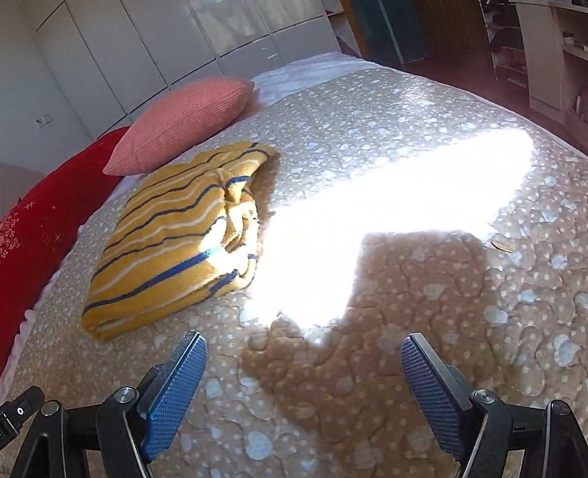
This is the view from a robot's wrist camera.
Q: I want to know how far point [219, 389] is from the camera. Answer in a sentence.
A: The z-distance from the camera to point [219, 389] is 6.3 inches.
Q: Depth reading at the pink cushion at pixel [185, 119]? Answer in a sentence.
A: The pink cushion at pixel [185, 119] has a depth from the camera of 23.3 inches.
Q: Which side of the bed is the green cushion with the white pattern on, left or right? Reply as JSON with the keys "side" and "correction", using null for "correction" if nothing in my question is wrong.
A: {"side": "left", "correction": "The cushion with the white pattern is red, not green."}
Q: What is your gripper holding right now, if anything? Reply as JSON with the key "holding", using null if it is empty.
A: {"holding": null}
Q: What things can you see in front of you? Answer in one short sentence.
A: I can see a bed with a patterned cover, a folded yellow striped cloth item, a pink cushion, a red cushion, and cabinets in the background.
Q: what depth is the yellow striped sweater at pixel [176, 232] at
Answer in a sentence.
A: The yellow striped sweater at pixel [176, 232] has a depth from the camera of 9.0 inches.
